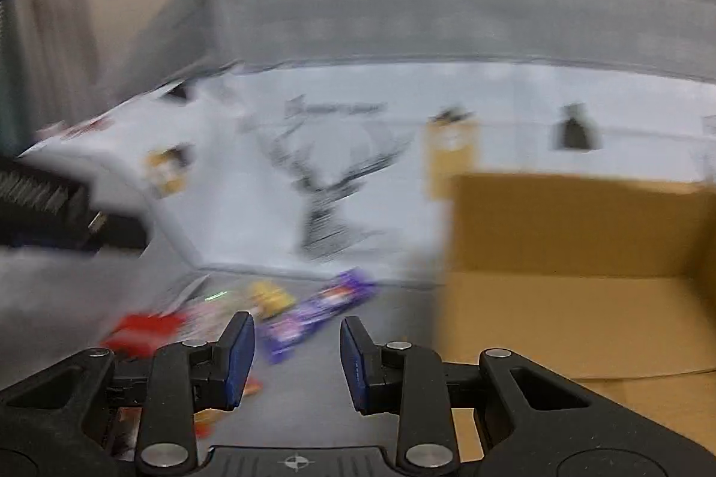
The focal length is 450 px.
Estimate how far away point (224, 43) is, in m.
0.632
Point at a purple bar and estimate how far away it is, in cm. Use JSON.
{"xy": [320, 307], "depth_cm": 42.1}
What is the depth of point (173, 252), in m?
0.483
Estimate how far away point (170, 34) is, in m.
0.700
